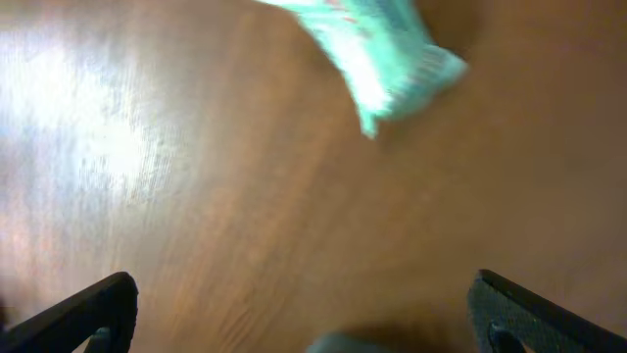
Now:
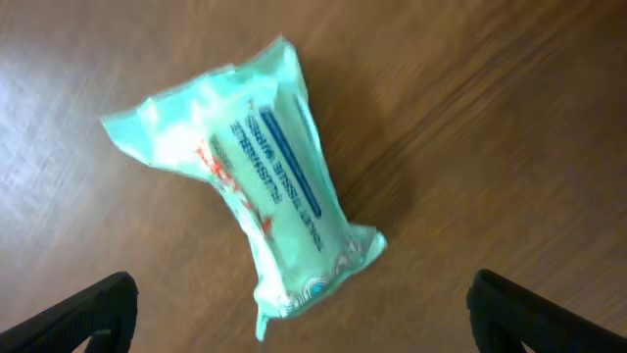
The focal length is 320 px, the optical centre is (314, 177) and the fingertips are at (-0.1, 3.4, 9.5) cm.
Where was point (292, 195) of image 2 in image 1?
[386, 10]
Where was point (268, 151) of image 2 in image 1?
out of view
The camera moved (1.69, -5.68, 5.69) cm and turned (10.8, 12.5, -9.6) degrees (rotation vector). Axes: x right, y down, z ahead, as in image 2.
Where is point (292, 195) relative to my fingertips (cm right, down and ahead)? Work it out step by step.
Match in image 1: (386, 10)
Lens distortion: small
Corrected for the turn = (386, 10) rotated by (-10.8, -12.5, 9.6) degrees = (332, 91)
Shift in y = 91 - 195 = -104 px
Pixels from centre = 91 - 177 = -86 px
Depth = (focal length * move down - pixels from centre * move ahead) / shift = (320 * (-5.68) - (-86) * 5.69) / (-104) = (-1817.6 - (-489.34)) / (-104) = -1328.26 / (-104) = 12.8 cm
Right of the camera = (x - centre x) * depth / focal length = (292 - 314) * 12.8 / 320 = -0.9 cm
Down from the camera = (y - centre y) * depth / focal length = (195 - 177) * 12.8 / 320 = 0.7 cm
From the fingertips = (right, down, depth) - fingertips = (-0.9, 0.7, 12.8) - (-0.1, 3.4, 9.5) = (-0.8, -2.7, 3.3) cm
Between the fingers? no
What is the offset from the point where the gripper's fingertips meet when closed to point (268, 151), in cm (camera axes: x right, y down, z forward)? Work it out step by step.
Match in image 1: out of view, so can't triangulate
Depth by eye ≈ 12.3 cm
Right of the camera = (x - centre x) * depth / focal length = (268 - 314) * 12.3 / 320 = -1.8 cm
Down from the camera = (y - centre y) * depth / focal length = (151 - 177) * 12.3 / 320 = -1.0 cm
From the fingertips = (right, down, depth) - fingertips = (-1.8, -1.0, 12.3) - (-0.1, 3.4, 9.5) = (-1.7, -4.4, 2.8) cm
Between the fingers? no
